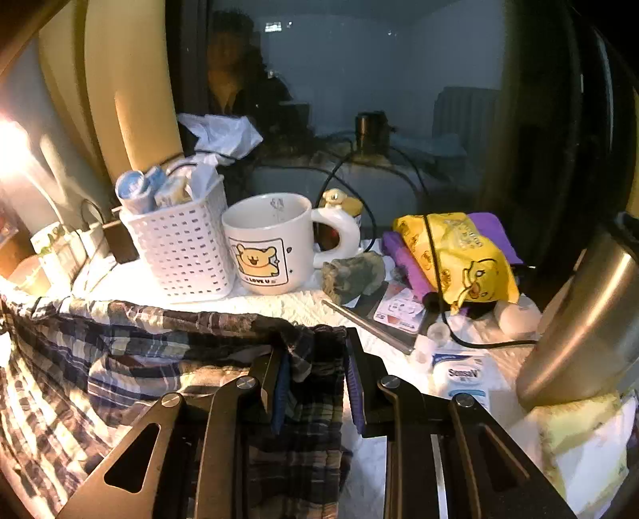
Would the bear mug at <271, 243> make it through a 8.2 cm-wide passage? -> No
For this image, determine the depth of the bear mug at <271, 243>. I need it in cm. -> 22.3 cm
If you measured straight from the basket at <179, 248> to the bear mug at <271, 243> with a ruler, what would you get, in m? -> 0.092 m
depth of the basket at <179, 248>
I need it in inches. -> 8.3 in
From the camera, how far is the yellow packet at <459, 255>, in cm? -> 19.4 cm
